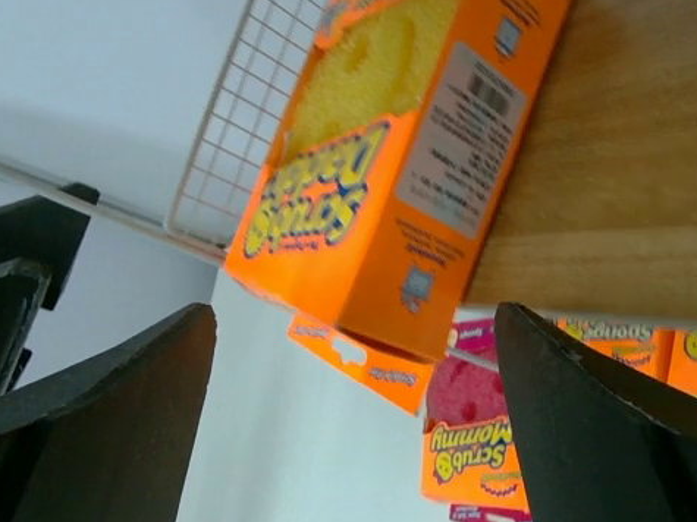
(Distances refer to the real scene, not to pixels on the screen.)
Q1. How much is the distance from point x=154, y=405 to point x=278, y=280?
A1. 3.7 in

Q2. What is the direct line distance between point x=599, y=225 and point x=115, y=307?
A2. 37.6 in

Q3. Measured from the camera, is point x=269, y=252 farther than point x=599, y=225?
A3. yes

